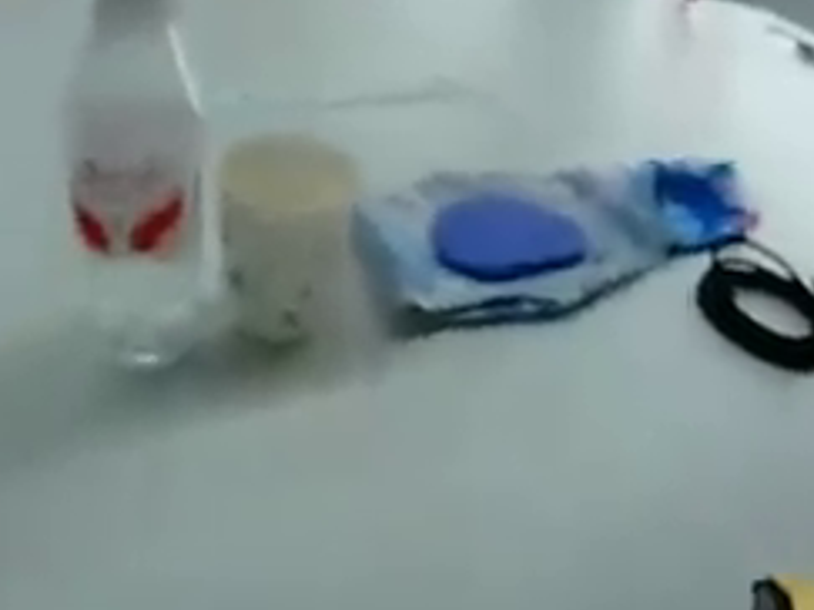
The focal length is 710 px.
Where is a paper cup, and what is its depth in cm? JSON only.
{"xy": [286, 189], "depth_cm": 30.8}
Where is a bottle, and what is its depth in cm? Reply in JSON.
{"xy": [139, 139], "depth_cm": 25.1}
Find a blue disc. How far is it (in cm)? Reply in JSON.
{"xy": [487, 236], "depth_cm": 42.0}
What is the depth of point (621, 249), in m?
0.44
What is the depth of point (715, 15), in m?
1.40
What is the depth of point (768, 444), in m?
0.32
